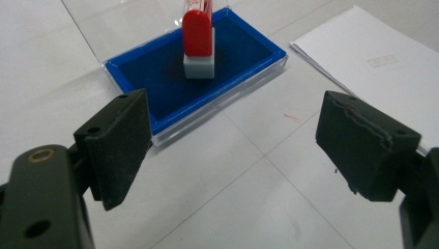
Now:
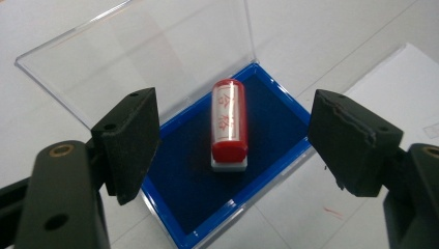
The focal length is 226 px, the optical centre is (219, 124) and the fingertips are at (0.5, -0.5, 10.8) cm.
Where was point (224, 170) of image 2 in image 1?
[194, 76]
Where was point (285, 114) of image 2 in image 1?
[252, 42]
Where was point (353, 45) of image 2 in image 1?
[311, 7]
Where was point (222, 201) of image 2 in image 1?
[190, 99]
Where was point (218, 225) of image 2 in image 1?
[186, 116]
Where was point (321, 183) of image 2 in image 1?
[282, 96]
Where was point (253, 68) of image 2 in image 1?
[225, 12]
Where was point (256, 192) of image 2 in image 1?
[222, 93]
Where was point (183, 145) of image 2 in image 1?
[160, 60]
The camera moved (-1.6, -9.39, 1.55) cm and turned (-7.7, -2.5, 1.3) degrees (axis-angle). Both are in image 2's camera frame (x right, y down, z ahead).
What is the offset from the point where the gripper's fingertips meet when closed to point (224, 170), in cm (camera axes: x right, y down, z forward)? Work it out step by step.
Match in image 1: (194, 76)
Lens distortion: small
Corrected for the turn = (194, 76) rotated by (7.7, 2.5, -1.3) degrees = (202, 44)
Shift in y = 44 - 170 = -126 px
Pixels from centre = 44 - 124 = -80 px
Depth = (focal length * move down - pixels from centre * move ahead) / shift = (226 * (-9.39) - (-80) * 1.55) / (-126) = (-2122.14 - (-124)) / (-126) = -1998.14 / (-126) = 15.9 cm
Right of the camera = (x - centre x) * depth / focal length = (224 - 219) * 15.9 / 226 = 0.4 cm
Down from the camera = (y - centre y) * depth / focal length = (170 - 124) * 15.9 / 226 = 3.2 cm
Offset = (right, down, depth) - fingertips = (0.4, 3.2, 15.9) - (0.5, -0.5, 10.8) = (-0.1, 3.7, 5.1) cm
Between the fingers? no
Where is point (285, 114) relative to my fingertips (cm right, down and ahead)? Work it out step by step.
Match in image 1: (252, 42)
Lens distortion: small
Corrected for the turn = (252, 42) rotated by (7.7, 2.5, -1.3) degrees = (262, 4)
Shift in y = 4 - 114 = -110 px
Pixels from centre = 4 - 124 = -120 px
Depth = (focal length * move down - pixels from centre * move ahead) / shift = (226 * (-9.39) - (-120) * 1.55) / (-110) = (-2122.14 - (-186)) / (-110) = -1936.14 / (-110) = 17.6 cm
Right of the camera = (x - centre x) * depth / focal length = (285 - 219) * 17.6 / 226 = 5.1 cm
Down from the camera = (y - centre y) * depth / focal length = (114 - 124) * 17.6 / 226 = -0.8 cm
Offset = (right, down, depth) - fingertips = (5.1, -0.8, 17.6) - (0.5, -0.5, 10.8) = (4.6, -0.3, 6.8) cm
Between the fingers? no
